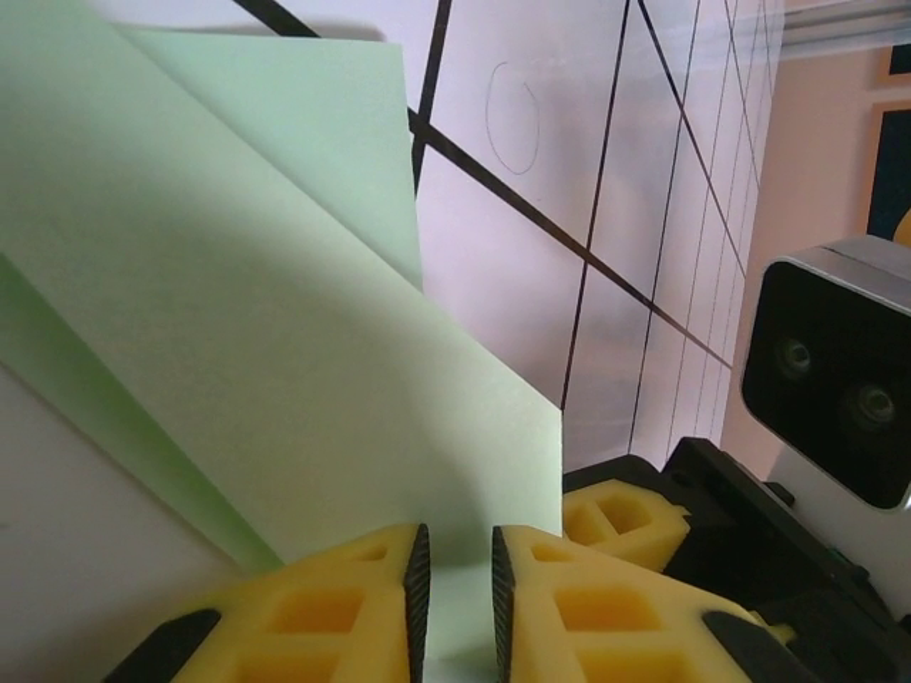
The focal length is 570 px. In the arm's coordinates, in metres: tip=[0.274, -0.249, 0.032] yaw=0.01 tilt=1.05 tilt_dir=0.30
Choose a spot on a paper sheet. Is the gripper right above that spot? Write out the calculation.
Paper sheet: at (286, 357)
Spot straight below the gripper: (430, 539)
Error right in the image ≈ -0.019 m
Error up in the image ≈ 0.034 m
Image right, in the arm's axes = (cos(yaw), sin(yaw)) = (cos(0.01), sin(0.01)) = (1.000, 0.010)
Image up, in the arm's axes = (-sin(yaw), cos(yaw)) = (-0.010, 1.000)
Move = error right × image right + error up × image up = -0.019 × (1.000, 0.010) + 0.034 × (-0.010, 1.000) = (-0.019, 0.034) m
Goal = tip + move = (0.274, -0.249) + (-0.019, 0.034) = (0.255, -0.215) m
Length of the move = √((-0.019)² + 0.034²) = 0.039 m
Lined up (within 0.02 m)? 0.039 ≥ 0.02, so no
